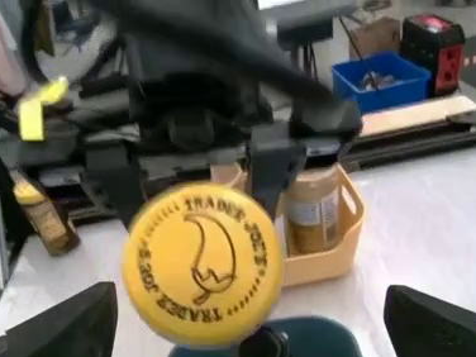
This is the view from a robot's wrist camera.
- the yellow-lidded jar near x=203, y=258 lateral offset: left 14 millimeters
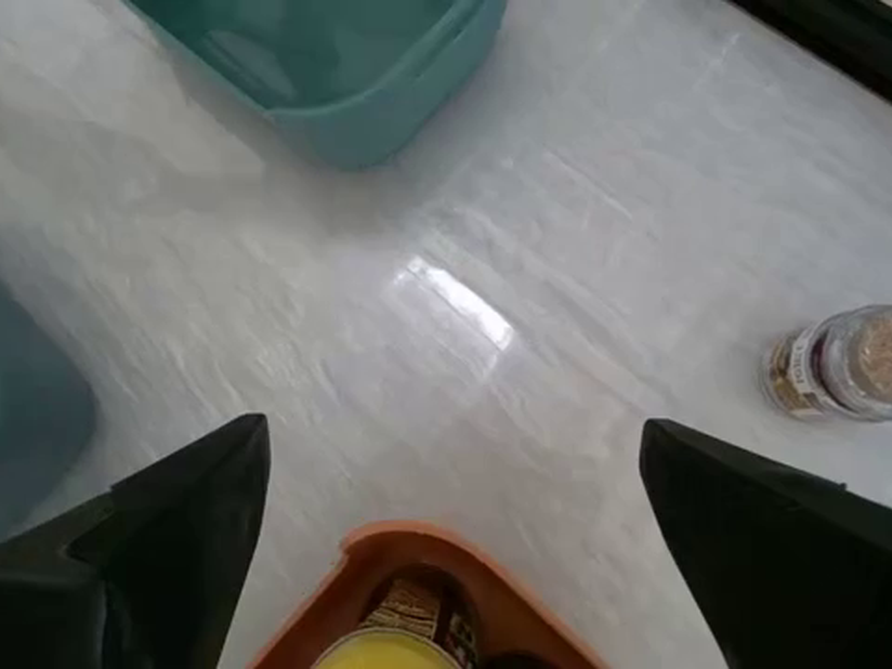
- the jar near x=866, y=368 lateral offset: right 145 millimeters
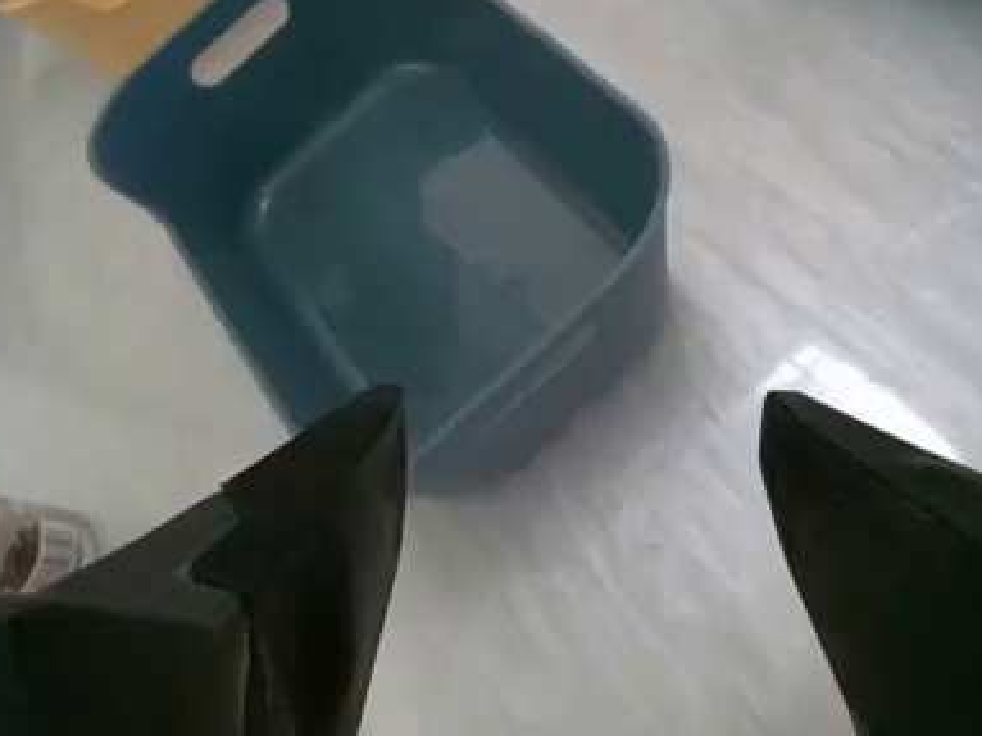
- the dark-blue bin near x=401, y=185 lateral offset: left 58 millimeters
